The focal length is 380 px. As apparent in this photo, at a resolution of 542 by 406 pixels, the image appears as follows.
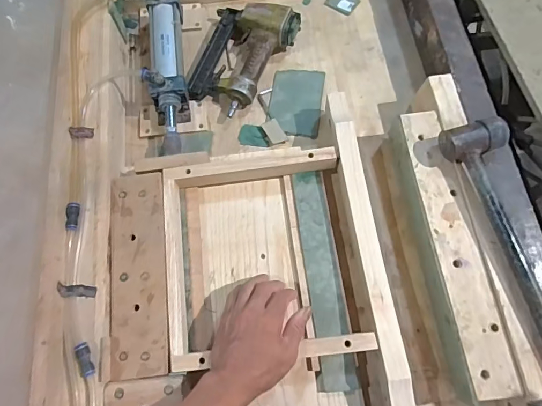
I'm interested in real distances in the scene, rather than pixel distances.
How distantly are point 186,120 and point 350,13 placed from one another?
1.310 feet

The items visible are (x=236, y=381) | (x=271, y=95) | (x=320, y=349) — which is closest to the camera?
(x=236, y=381)

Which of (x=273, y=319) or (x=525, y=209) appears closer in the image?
(x=273, y=319)

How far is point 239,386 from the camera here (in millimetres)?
457

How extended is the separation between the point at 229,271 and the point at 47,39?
445mm

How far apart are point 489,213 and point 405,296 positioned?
171 mm

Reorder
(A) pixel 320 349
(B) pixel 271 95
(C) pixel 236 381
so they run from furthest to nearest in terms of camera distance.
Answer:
(B) pixel 271 95 > (A) pixel 320 349 > (C) pixel 236 381

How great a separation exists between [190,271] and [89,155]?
237 millimetres

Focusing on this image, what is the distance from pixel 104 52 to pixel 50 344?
0.462 metres

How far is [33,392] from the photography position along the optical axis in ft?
1.450

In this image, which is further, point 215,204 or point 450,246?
point 215,204

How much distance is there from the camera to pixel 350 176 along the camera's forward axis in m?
0.586

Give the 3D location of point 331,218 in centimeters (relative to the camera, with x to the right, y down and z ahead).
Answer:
(9.8, 2.5, 64.9)

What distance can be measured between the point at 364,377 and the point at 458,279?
0.632 feet

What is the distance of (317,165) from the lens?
23.85 inches

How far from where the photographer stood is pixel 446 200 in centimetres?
58.0

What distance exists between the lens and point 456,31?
0.658 meters

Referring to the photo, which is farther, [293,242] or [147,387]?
[293,242]

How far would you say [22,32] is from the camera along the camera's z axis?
0.542m

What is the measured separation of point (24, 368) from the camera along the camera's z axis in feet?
1.446

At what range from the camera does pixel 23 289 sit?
45.8cm

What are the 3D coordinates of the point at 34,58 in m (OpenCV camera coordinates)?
(-0.345, -0.211, 0.522)

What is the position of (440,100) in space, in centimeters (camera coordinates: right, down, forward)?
(26.3, -16.1, 61.8)
